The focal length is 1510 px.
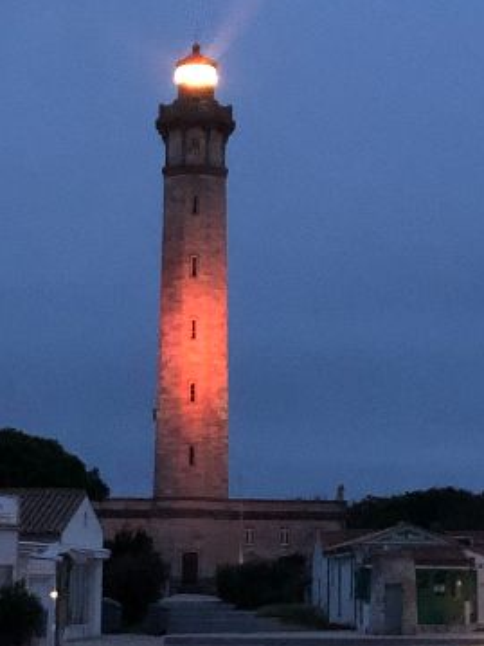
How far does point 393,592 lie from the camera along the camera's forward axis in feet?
163

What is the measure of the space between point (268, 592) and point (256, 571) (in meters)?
1.60

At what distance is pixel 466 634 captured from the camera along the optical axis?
49296 millimetres

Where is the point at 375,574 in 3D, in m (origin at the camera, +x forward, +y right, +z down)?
(49.31, 4.35, 8.24)

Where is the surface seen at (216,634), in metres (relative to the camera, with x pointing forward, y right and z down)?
(47.55, -0.80, 9.85)

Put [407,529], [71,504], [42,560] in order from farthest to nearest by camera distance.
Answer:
[407,529], [71,504], [42,560]

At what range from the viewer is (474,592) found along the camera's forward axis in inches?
2068

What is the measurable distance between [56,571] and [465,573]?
17591mm

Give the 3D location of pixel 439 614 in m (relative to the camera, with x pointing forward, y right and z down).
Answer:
(51.22, 6.71, 9.89)

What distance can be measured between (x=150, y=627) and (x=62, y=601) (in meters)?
8.85

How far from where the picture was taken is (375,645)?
42.7m

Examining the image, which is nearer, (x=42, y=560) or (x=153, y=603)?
(x=42, y=560)

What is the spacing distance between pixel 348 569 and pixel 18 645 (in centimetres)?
3024

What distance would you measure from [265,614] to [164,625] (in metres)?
14.6

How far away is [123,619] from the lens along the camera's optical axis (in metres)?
51.4

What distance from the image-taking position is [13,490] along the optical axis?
47302 mm

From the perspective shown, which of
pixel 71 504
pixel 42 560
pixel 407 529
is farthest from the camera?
pixel 407 529

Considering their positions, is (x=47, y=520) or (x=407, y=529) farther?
(x=407, y=529)

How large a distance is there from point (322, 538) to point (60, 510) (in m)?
23.4

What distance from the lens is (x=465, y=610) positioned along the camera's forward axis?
51.9 metres

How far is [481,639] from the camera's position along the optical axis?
45.4 m

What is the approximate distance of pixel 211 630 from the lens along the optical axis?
50195mm
